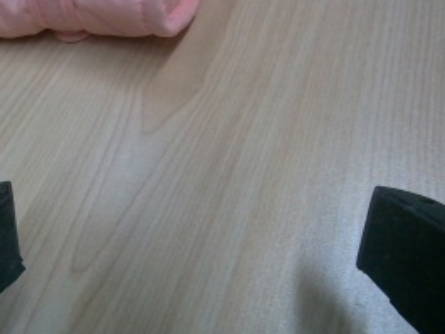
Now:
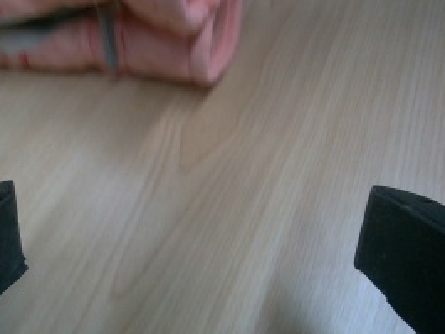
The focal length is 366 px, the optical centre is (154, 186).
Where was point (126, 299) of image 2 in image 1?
[88, 274]
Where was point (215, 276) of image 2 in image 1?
[182, 242]
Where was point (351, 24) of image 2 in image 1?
out of view
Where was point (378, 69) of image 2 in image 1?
[350, 14]
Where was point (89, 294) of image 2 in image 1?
[48, 271]
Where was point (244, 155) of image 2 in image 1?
[210, 113]
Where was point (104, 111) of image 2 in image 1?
[60, 78]
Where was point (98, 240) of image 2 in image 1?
[56, 214]
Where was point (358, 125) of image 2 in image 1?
[330, 74]
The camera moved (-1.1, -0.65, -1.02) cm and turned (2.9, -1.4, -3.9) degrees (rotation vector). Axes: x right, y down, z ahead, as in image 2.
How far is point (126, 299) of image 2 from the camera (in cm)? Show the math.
Match in image 1: (88, 274)
Lens distortion: small
With the camera's turn undone = (88, 274) rotated by (-2.9, 1.4, 3.9) degrees = (90, 289)
Shift in x = 90 − 126 = -36 px
Pixels from centre = 90 − 154 = -64 px
Depth = (focal length × move right − pixels from centre × move ahead) / shift = (366 × (-1.1) − (-64) × (-1.02)) / (-36) = (-402.6 − 65.28) / (-36) = -467.88 / (-36) = 13.0 cm
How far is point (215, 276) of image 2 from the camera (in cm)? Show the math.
Match in image 1: (182, 242)
Lens distortion: small
With the camera's turn undone = (182, 242) rotated by (-2.9, 1.4, 3.9) degrees = (187, 263)
Shift in x = 187 − 215 = -28 px
Pixels from centre = 187 − 154 = 33 px
Depth = (focal length × move right − pixels from centre × move ahead) / shift = (366 × (-1.1) − 33 × (-1.02)) / (-28) = (-402.6 − (-33.66)) / (-28) = -368.94 / (-28) = 13.2 cm
